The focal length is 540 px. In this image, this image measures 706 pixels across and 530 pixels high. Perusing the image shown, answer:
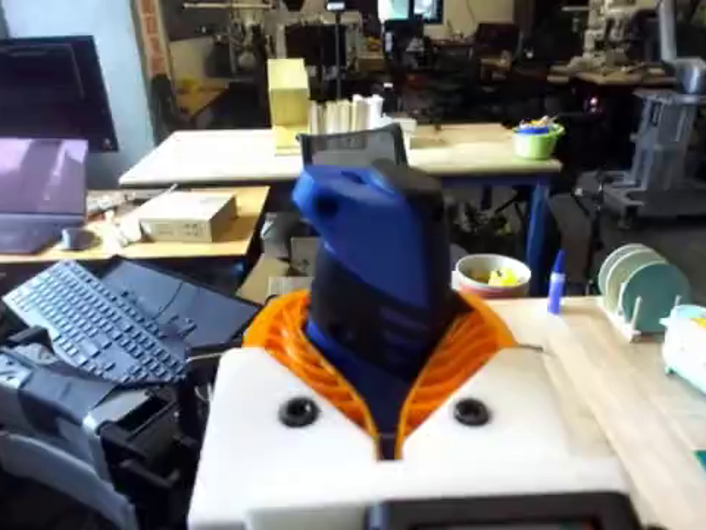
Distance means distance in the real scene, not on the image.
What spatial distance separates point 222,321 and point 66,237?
0.744m

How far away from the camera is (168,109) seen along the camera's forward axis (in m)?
3.079

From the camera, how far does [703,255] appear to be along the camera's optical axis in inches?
127.15

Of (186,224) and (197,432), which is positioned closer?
(197,432)

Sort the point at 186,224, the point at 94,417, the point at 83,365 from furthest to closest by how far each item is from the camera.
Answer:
the point at 186,224 > the point at 83,365 > the point at 94,417

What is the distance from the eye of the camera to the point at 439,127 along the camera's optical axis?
2791mm

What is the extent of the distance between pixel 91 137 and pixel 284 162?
681mm

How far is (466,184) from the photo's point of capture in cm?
215.9

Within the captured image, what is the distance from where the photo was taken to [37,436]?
1.593 ft

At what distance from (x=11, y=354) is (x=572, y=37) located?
526.6cm

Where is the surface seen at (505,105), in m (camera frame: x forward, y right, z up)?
(4.545, 1.304, 1.369)

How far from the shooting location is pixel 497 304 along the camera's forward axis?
0.983 meters

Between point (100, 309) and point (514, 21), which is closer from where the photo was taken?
point (100, 309)

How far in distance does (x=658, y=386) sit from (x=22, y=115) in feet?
5.807

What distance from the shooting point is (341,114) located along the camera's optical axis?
238.8cm

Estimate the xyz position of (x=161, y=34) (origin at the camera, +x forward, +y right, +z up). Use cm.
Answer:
(300.5, -105.5, 127.2)

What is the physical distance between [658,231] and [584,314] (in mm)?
3096

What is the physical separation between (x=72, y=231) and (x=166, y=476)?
1.186 meters

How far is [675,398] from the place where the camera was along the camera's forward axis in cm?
75.4

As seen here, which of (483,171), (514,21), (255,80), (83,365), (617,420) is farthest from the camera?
(514,21)

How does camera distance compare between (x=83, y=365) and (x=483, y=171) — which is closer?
(x=83, y=365)

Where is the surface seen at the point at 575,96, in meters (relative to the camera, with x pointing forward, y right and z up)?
(4.345, 1.836, 1.390)

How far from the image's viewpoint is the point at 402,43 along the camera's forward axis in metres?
4.709
